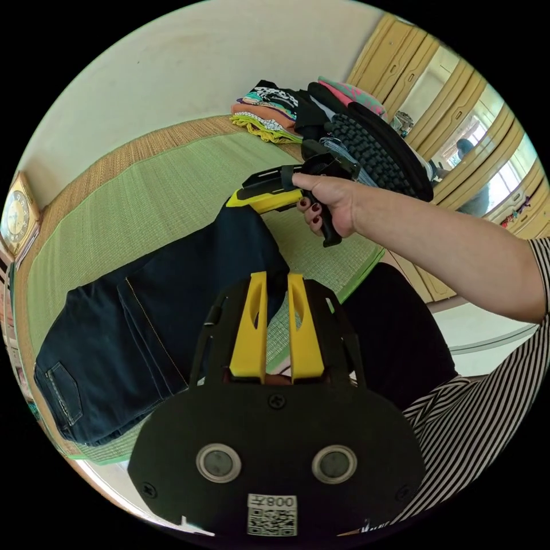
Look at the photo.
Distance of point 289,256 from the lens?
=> 40.7cm
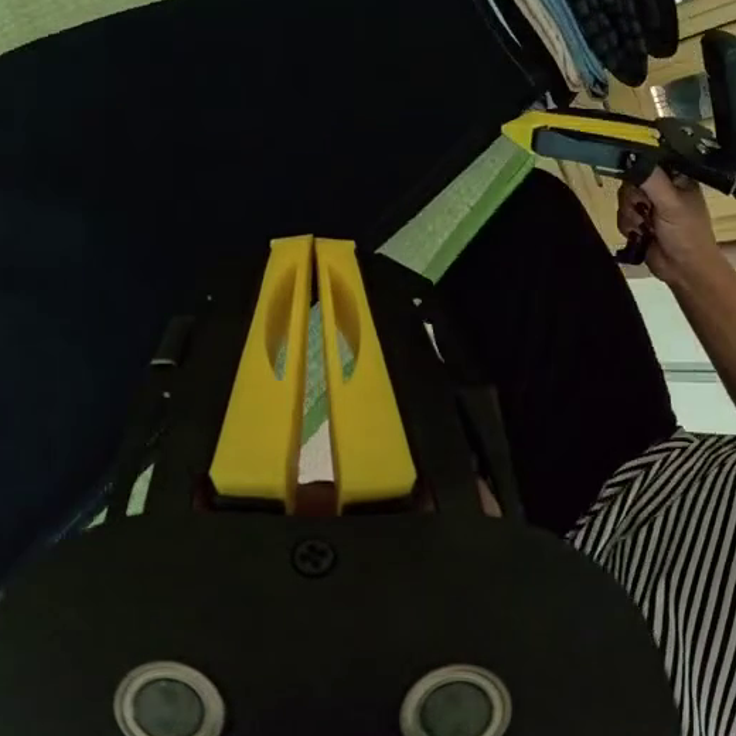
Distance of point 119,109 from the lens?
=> 18.1cm
